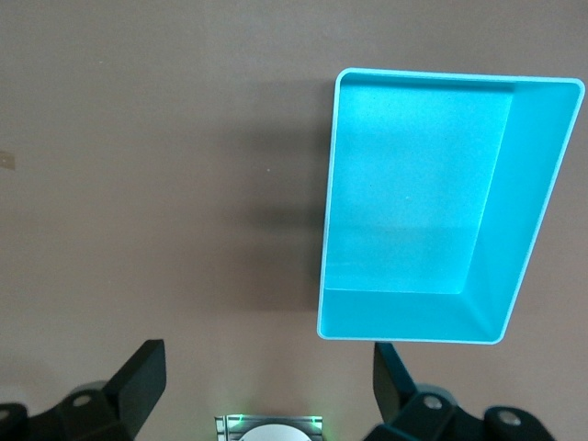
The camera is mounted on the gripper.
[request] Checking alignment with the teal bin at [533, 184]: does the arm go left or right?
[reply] right
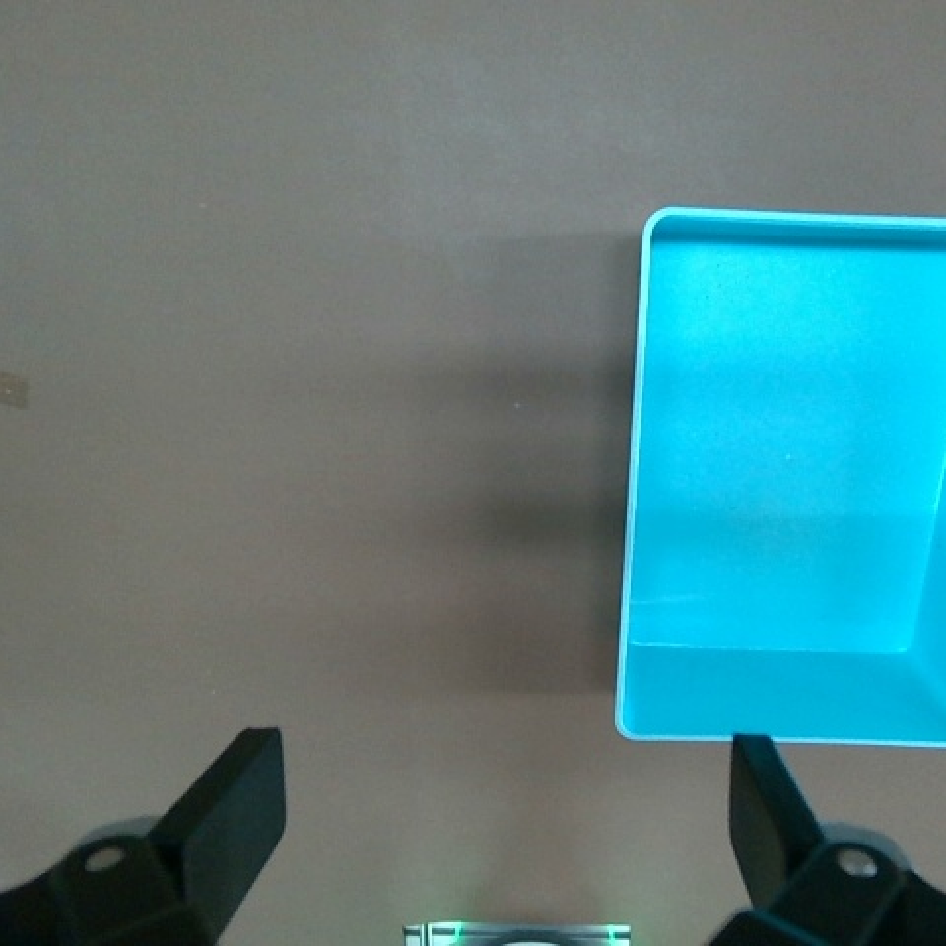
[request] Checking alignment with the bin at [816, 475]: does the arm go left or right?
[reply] right
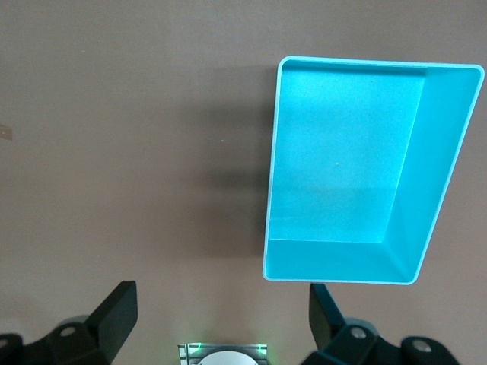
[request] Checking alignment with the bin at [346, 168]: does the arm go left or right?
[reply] right
